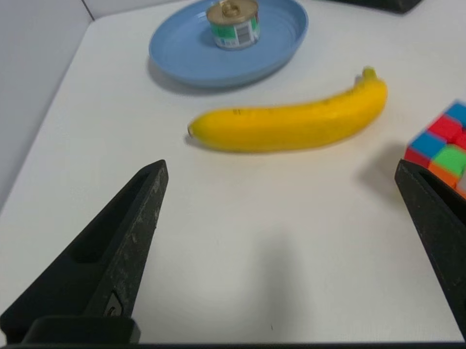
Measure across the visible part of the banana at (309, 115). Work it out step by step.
Real size ≈ 17.0 cm
Edge pixels: (205, 145), (387, 94)
Size in pixels = √((387 - 205)² + (145 - 94)²) = 189 px
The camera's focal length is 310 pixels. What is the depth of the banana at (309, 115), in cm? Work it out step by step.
Distance from the camera = focal length × real size / size in pixels = 310 × 17.0 / 189 = 27.9 cm
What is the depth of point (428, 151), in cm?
20.0
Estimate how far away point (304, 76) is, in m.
0.354
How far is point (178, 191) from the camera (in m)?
0.283
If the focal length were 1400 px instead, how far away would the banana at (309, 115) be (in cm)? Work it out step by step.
Distance from the camera = focal length × real size / size in pixels = 1400 × 17.0 / 189 = 125.9 cm
